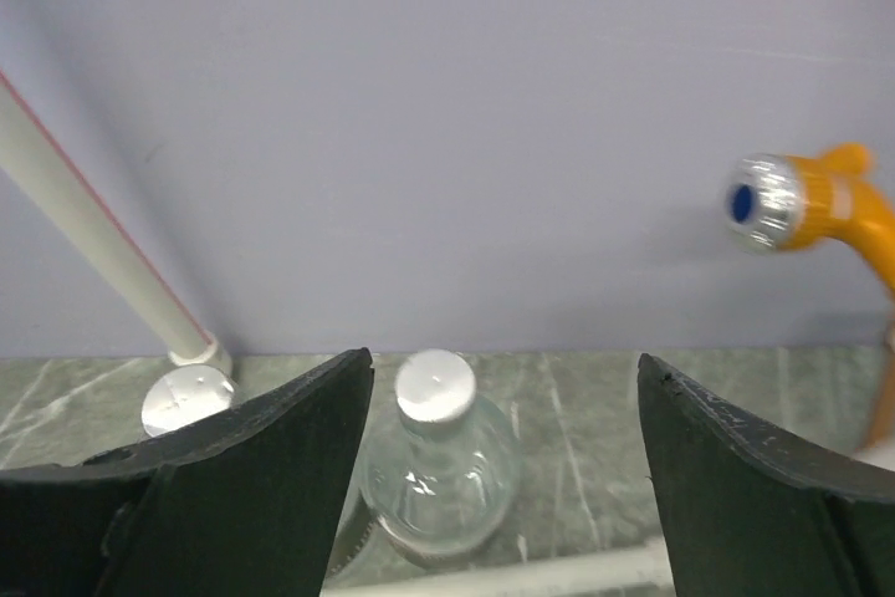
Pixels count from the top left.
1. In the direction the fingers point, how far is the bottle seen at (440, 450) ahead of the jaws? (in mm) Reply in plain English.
The bottle seen at (440, 450) lies ahead of the gripper tips, along the gripper axis, by 19 mm.
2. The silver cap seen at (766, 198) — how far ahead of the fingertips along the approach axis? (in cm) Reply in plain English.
Along where the gripper points, the separation between its tips and the silver cap seen at (766, 198) is 7.3 cm.
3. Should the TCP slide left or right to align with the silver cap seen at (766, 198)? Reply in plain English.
Relative to the end effector, the silver cap seen at (766, 198) falls on the right.
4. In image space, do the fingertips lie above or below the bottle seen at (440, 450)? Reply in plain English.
The fingertips appear above the bottle seen at (440, 450) in the frame.
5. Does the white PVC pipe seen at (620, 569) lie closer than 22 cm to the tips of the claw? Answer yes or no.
No.
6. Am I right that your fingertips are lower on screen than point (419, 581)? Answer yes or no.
No.
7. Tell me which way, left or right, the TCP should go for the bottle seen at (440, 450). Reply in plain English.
Relative to my fingers, the bottle seen at (440, 450) is on my left.
